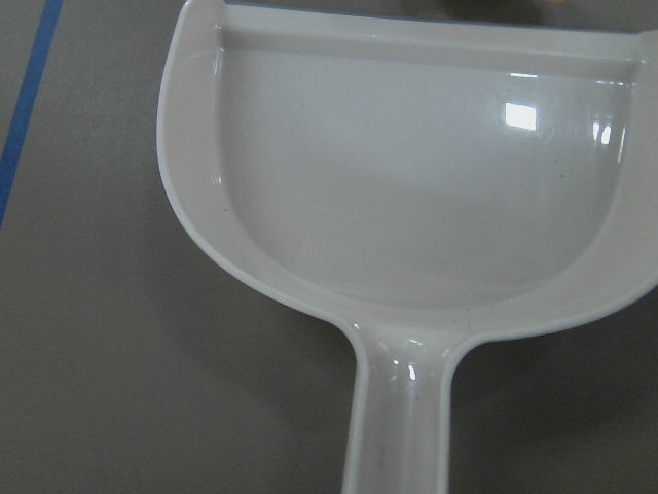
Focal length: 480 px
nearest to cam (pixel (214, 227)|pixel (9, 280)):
pixel (214, 227)
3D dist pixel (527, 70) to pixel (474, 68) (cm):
2.7
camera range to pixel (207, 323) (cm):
22.8
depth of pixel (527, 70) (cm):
24.1
